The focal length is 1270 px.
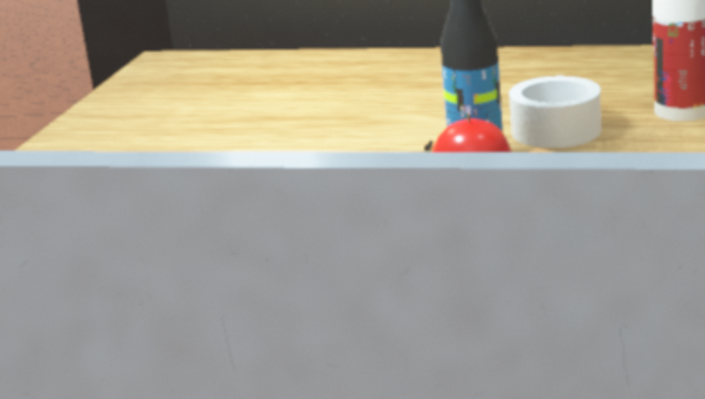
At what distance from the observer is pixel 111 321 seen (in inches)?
27.34

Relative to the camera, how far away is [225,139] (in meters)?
1.508

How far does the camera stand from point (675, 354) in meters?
0.619

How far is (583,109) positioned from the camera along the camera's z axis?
1.372 metres

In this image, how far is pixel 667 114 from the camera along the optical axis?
4.678 feet

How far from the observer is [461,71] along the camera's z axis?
1294 millimetres

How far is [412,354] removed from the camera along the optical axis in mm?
657
